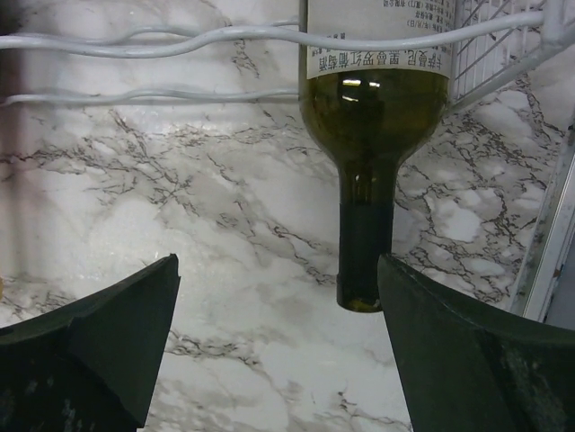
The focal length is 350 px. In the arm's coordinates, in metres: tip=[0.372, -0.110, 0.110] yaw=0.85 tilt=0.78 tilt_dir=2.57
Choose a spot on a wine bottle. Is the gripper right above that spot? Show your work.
Wine bottle: pixel (372, 105)
Spot straight below the gripper: (303, 233)
Error right in the image ≈ 0.041 m
Error up in the image ≈ 0.068 m
Image right, in the arm's axes = (cos(yaw), sin(yaw)) = (cos(0.85), sin(0.85)) = (0.660, 0.751)
Image up, in the arm's axes = (-sin(yaw), cos(yaw)) = (-0.751, 0.660)
Move = error right × image right + error up × image up = 0.041 × (0.660, 0.751) + 0.068 × (-0.751, 0.660) = (-0.024, 0.076) m
Goal = tip + move = (0.372, -0.110) + (-0.024, 0.076) = (0.348, -0.034) m
Length of the move = √((-0.024)² + 0.076²) = 0.080 m
Lined up (within 0.02 m)? 0.080 ≥ 0.02, so no
